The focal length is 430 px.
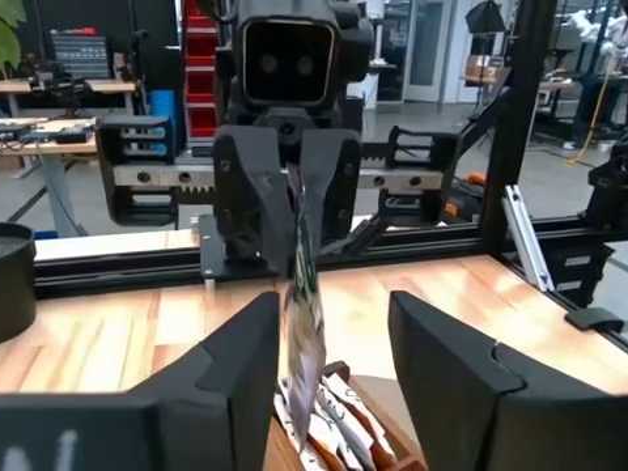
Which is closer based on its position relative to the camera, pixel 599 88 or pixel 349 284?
pixel 349 284

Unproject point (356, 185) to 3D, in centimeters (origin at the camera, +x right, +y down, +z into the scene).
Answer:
(2.1, -2.5, 21.3)

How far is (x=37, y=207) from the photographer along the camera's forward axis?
288.1 centimetres

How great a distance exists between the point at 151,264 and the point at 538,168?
13.766 ft

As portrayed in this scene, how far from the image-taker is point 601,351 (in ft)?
1.46

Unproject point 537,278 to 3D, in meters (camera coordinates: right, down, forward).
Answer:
(0.291, 0.056, 0.562)

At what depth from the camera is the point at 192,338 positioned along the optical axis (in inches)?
17.27

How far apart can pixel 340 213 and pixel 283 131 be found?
0.05 metres

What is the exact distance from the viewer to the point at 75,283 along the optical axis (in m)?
0.50

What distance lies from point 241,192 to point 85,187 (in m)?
3.34

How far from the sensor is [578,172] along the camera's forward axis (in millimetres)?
3891

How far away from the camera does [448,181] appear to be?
238 millimetres

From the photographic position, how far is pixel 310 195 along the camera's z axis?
0.18m

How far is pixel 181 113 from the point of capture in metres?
3.62

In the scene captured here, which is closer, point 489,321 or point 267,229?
point 267,229

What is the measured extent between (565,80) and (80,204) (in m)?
5.07

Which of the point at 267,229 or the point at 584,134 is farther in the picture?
the point at 584,134
